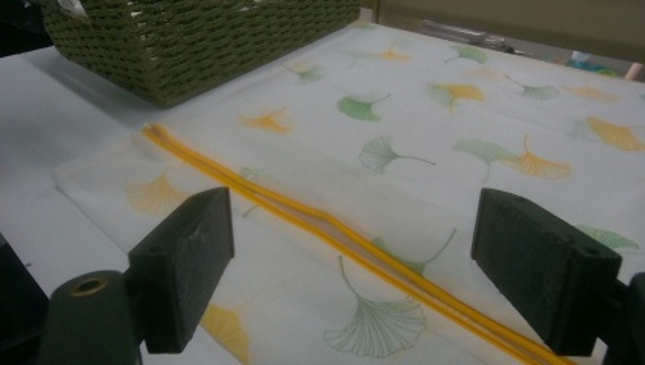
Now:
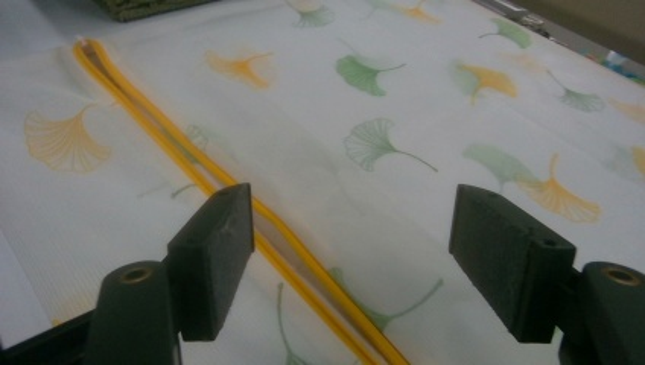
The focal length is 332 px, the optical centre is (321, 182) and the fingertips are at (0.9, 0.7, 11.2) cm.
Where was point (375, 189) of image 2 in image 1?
[391, 184]
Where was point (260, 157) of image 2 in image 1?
[299, 178]
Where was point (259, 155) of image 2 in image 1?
[298, 177]
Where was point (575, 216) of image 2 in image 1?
[552, 176]
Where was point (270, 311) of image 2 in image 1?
[337, 276]
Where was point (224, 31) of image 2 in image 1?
[245, 98]
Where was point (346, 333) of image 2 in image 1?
[395, 280]
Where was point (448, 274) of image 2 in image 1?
[459, 224]
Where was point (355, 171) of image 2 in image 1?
[372, 175]
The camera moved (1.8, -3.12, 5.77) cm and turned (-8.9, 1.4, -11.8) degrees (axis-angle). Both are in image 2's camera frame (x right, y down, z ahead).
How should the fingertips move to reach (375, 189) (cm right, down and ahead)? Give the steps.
In image 1: (391, 184)
Lens distortion: small
Corrected for the turn = (391, 184) rotated by (8.9, -1.4, 11.8) degrees = (387, 146)
Disparity in y = 146 - 189 = -43 px
Pixels from centre = 146 - 182 = -36 px
Depth = (focal length · move down - pixels from centre · move ahead) / disparity = (332 · (-3.12) - (-36) · 5.77) / (-43) = (-1035.84 - (-207.72)) / (-43) = -828.12 / (-43) = 19.3 cm
Right of the camera = (x - centre x) · depth / focal length = (375 - 321) · 19.3 / 332 = 3.1 cm
Down from the camera = (y - centre y) · depth / focal length = (189 - 182) · 19.3 / 332 = 0.4 cm
Offset = (right, down, depth) - fingertips = (3.1, 0.4, 19.3) - (0.9, 0.7, 11.2) = (2.2, -0.3, 8.1) cm
Between the fingers? no
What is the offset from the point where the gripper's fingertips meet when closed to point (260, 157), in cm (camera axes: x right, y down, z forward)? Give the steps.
In image 1: (299, 178)
Lens distortion: small
Corrected for the turn = (299, 178) rotated by (8.9, -1.4, 11.8) degrees = (297, 121)
Disparity in x = 297 - 260 = 37 px
Pixels from centre = 297 - 321 = -24 px
Depth = (focal length · move right - pixels from centre · move ahead) / disparity = (332 · 1.8 - (-24) · 5.77) / 37 = (597.6 - (-138.48)) / 37 = 736.08 / 37 = 19.9 cm
Right of the camera = (x - centre x) · depth / focal length = (260 - 321) · 19.9 / 332 = -3.7 cm
Down from the camera = (y - centre y) · depth / focal length = (157 - 182) · 19.9 / 332 = -1.5 cm
Offset = (right, down, depth) - fingertips = (-3.7, -1.5, 19.9) - (0.9, 0.7, 11.2) = (-4.6, -2.2, 8.7) cm
Between the fingers? no
